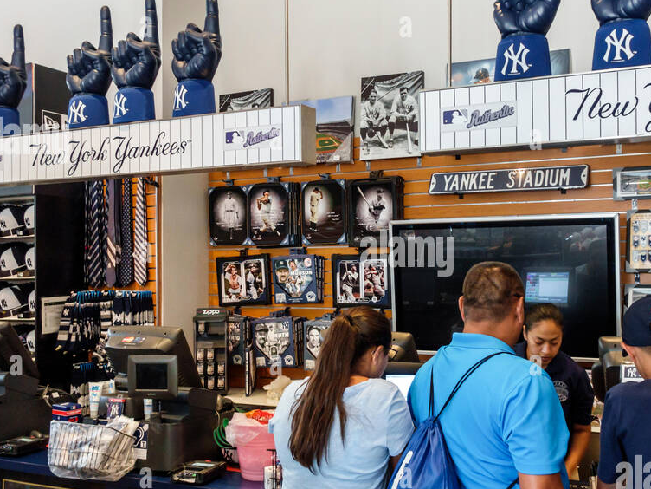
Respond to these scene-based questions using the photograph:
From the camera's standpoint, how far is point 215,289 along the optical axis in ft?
19.0

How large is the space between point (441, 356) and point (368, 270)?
313cm

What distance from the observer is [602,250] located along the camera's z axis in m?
4.17

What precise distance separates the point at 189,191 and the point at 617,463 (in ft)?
14.9

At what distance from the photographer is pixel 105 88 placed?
12.6ft

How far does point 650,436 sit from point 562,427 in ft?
0.77

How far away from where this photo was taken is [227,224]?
18.8 ft

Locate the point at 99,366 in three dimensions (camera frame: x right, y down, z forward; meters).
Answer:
(-1.75, 0.97, 5.34)

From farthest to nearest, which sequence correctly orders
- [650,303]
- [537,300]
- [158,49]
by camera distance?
[537,300] → [158,49] → [650,303]

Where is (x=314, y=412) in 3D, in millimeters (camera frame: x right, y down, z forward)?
(-32, 530, 2054)

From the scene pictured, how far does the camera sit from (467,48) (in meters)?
5.01

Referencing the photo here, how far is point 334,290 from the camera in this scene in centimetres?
526

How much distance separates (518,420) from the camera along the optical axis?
67.1 inches

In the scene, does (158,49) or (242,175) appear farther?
(242,175)

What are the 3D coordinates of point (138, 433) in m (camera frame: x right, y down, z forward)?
(-0.85, 0.88, 3.09)

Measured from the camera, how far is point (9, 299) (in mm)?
5558

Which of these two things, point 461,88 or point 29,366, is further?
point 29,366

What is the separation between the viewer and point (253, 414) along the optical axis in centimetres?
317

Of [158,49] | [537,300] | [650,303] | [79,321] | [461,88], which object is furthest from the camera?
[79,321]

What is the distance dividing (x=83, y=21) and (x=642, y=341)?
5637 millimetres

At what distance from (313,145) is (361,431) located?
4.89ft

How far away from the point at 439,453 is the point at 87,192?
4521 mm
